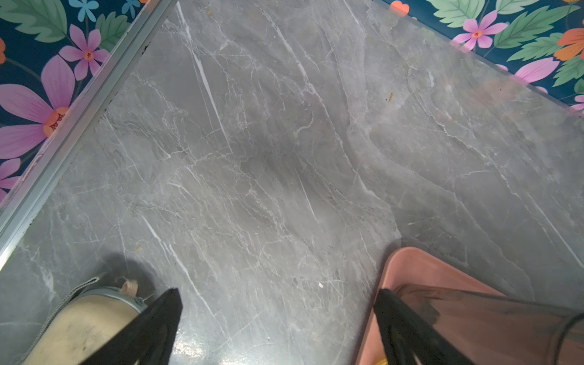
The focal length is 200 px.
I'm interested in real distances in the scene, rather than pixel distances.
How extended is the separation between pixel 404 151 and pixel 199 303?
307 mm

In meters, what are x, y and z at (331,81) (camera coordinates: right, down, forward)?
(0.067, -0.133, 0.286)

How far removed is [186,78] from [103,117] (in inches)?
4.01

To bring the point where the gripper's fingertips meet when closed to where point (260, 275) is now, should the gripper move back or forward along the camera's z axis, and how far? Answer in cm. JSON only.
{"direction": "forward", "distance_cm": 12.8}

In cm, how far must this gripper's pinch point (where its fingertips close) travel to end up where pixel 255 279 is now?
13.8

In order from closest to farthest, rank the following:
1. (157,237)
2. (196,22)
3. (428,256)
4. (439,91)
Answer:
(157,237) → (428,256) → (196,22) → (439,91)

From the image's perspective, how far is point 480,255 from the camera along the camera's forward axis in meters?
0.27

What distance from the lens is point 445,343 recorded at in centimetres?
6.3

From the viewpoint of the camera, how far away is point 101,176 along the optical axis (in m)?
0.22

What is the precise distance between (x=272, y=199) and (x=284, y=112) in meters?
0.11

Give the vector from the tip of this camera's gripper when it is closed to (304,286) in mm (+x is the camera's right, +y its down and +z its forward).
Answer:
(24, 58, 133)

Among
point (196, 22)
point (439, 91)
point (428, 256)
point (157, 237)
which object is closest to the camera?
point (157, 237)

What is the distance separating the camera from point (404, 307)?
0.08 m

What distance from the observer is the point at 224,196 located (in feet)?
0.77

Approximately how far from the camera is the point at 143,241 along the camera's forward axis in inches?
8.37

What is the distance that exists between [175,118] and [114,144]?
0.228 ft

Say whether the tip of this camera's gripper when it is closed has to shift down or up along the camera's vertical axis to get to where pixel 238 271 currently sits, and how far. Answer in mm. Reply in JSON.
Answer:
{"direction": "down", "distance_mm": 38}

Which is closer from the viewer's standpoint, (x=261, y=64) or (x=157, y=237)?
(x=157, y=237)

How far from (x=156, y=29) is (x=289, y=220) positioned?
0.936 ft

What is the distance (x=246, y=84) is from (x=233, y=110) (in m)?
0.04

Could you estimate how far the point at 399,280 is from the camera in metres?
0.24

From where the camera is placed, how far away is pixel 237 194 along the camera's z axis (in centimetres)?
23.7

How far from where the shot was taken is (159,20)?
0.27 meters

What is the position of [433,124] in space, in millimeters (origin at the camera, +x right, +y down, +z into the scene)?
(221, -81, 300)

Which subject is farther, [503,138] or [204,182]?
[503,138]

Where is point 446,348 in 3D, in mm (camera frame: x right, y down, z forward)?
(49, 46, 61)

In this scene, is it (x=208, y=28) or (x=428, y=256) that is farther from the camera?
(x=208, y=28)
